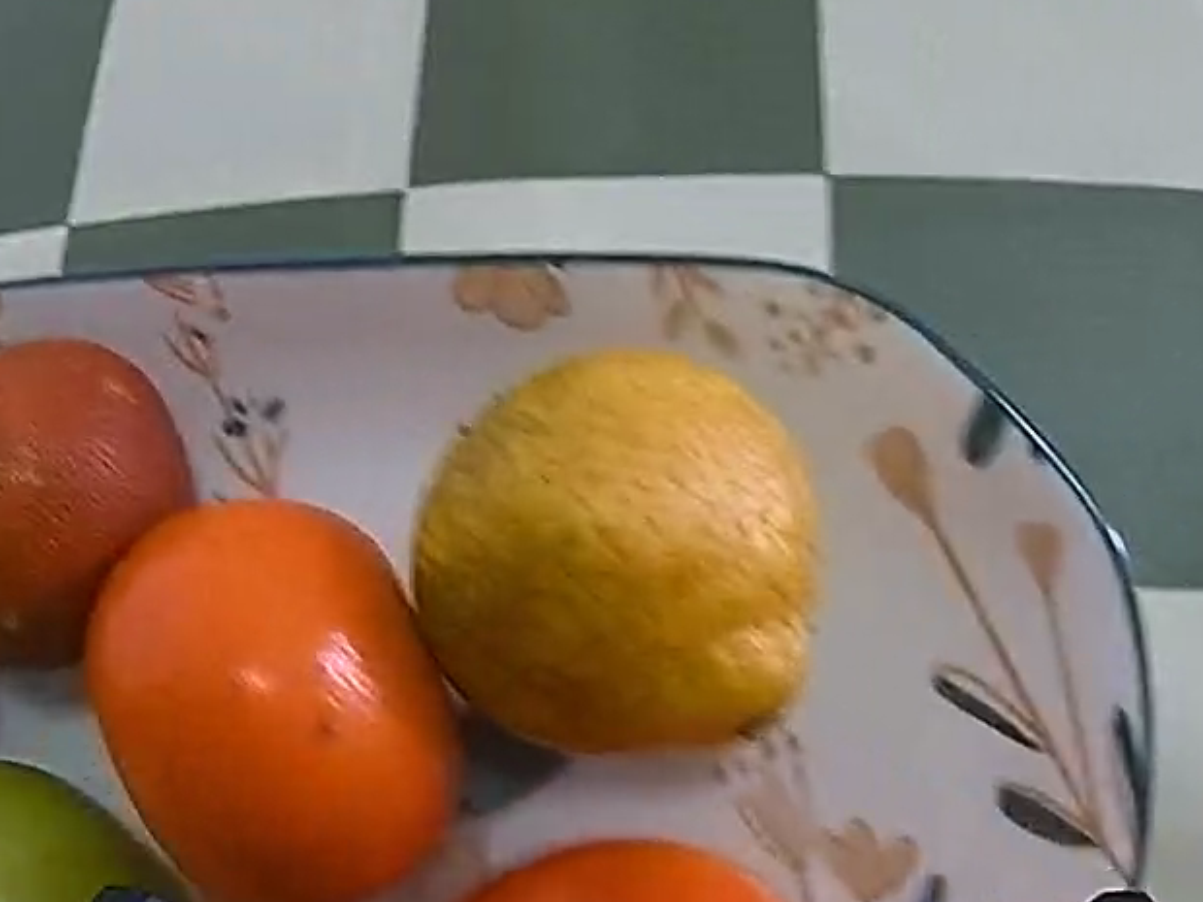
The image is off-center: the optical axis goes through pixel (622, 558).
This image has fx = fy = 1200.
Give the 3D coordinates of the yellow citrus relative to the camera origin, in inches, with the axis convention x right, y down, z forward.
Answer:
[0.0, -0.1, 5.5]
